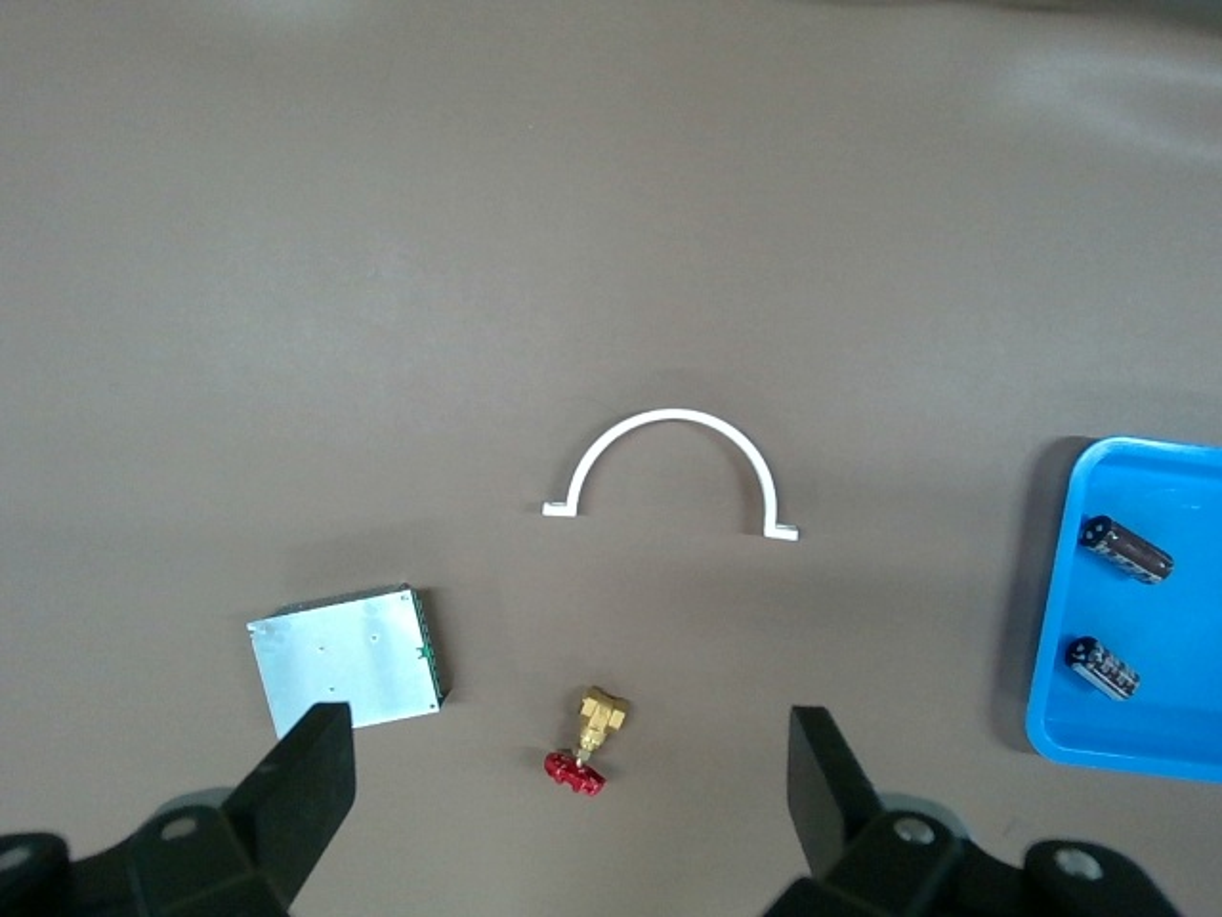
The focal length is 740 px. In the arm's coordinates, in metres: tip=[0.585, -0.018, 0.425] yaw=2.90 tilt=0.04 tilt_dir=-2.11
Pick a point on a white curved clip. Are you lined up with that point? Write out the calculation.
White curved clip: at (774, 530)
Going straight down, the gripper lands at: (599, 516)
Error right in the image ≈ 0.135 m
Error up in the image ≈ -0.011 m
Image right, in the arm's axes = (cos(yaw), sin(yaw)) = (cos(2.90), sin(2.90)) = (-0.971, 0.239)
Image up, in the arm's axes = (-sin(yaw), cos(yaw)) = (-0.239, -0.971)
Move = error right × image right + error up × image up = 0.135 × (-0.971, 0.239) + (-0.011) × (-0.239, -0.971) = (-0.128, 0.043) m
Target = tip + move = (0.585, -0.018) + (-0.128, 0.043) = (0.457, 0.025) m
Length of the move = √((-0.128)² + 0.043²) = 0.135 m
Lined up (within 0.02 m)? 0.135 ≥ 0.02, so no
